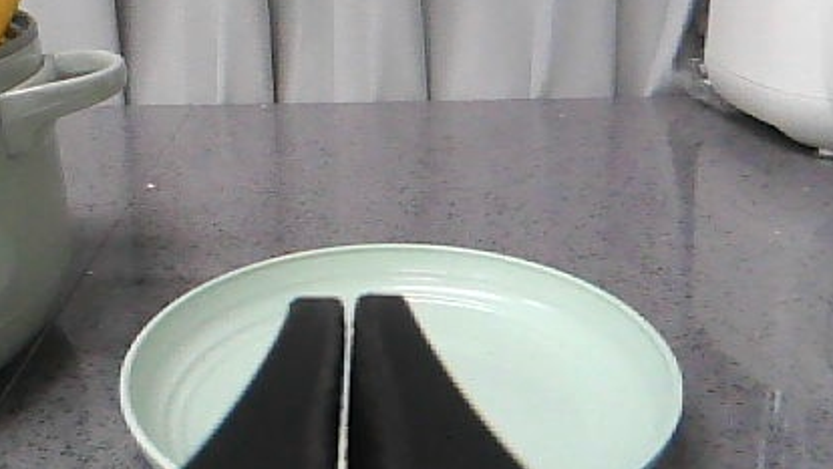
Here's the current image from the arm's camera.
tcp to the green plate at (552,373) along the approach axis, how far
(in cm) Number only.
22.1
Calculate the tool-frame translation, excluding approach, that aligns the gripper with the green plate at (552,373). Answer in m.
0.080 right; 0.158 down
